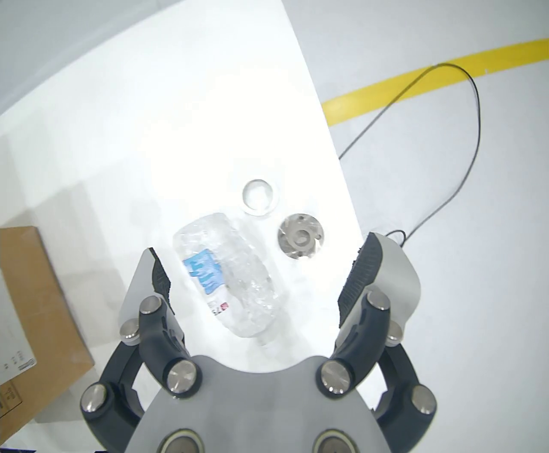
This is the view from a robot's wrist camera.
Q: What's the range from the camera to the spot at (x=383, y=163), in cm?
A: 77.8
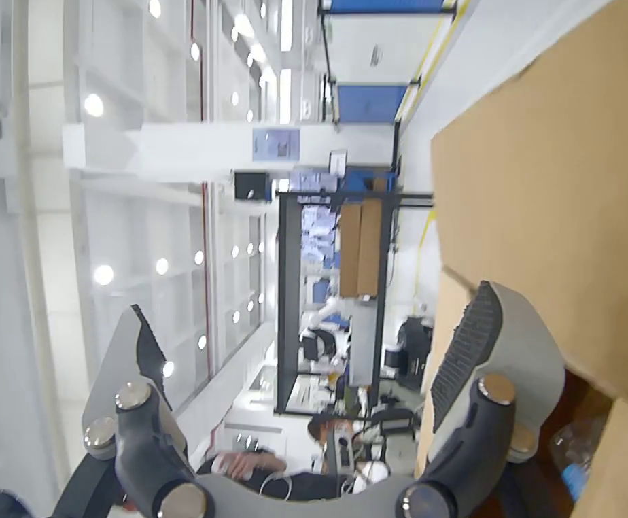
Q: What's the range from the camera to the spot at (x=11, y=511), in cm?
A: 45.8
